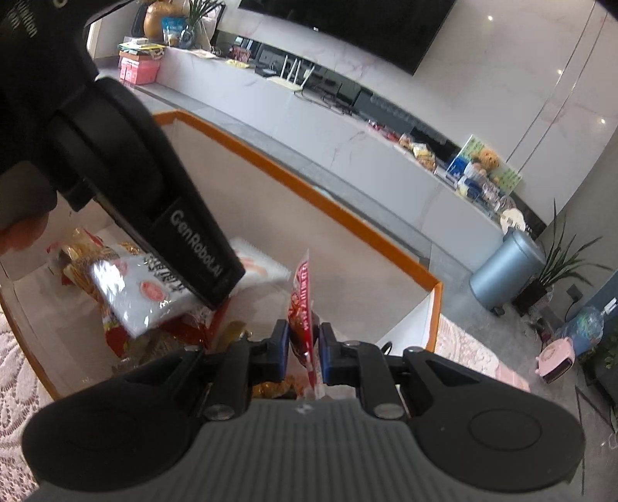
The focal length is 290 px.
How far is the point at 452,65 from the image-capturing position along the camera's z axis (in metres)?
1.148

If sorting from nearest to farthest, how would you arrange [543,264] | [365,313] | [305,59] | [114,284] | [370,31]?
[114,284] → [365,313] → [543,264] → [370,31] → [305,59]

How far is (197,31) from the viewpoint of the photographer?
1489 mm

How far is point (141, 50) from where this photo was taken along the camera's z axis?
134.7cm

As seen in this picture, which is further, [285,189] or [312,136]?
[312,136]

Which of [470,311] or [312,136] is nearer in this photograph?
[470,311]

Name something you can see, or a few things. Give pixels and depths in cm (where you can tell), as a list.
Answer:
- box [309,193]: 22.8 cm
- white packet [139,286]
- thin red snack packet [303,309]: 12.8 cm

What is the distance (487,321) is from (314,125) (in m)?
1.359

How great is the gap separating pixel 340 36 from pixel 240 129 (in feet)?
2.628

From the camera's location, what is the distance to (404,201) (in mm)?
1461

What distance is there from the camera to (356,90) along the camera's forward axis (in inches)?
58.78

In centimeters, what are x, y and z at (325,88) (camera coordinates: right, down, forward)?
(11.9, -103.6, 152.1)

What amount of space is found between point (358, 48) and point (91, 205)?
1.680 meters

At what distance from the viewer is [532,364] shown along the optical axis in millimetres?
1138

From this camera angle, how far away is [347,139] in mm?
1420

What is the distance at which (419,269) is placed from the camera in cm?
21.7

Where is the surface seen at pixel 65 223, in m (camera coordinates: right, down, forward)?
(-0.215, -0.034, 0.192)

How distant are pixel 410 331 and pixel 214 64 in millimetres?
1905
